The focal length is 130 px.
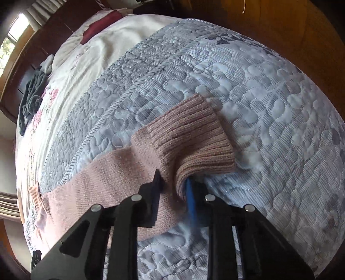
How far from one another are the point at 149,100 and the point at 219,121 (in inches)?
3.20

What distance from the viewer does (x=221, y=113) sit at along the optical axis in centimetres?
12.0

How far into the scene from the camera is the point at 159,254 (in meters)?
0.093

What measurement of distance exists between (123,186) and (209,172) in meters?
0.085

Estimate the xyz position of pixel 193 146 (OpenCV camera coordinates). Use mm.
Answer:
(19, 4, 118)

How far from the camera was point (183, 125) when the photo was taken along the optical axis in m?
0.118

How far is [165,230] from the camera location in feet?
0.321

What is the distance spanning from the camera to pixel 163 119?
4.97 inches

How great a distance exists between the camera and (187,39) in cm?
16.5

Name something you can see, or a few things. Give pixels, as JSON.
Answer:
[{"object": "sleeve", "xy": [103, 172]}]

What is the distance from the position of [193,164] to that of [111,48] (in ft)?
1.249

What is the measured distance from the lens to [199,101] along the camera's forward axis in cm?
12.4

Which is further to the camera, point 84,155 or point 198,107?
point 84,155

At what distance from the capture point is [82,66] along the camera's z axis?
1.075ft

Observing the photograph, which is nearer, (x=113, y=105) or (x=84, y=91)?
(x=113, y=105)

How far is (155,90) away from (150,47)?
0.119 m

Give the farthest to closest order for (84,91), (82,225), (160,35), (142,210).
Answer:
(84,91) → (160,35) → (142,210) → (82,225)

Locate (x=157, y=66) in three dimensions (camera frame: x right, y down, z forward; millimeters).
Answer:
(-21, -104, 161)
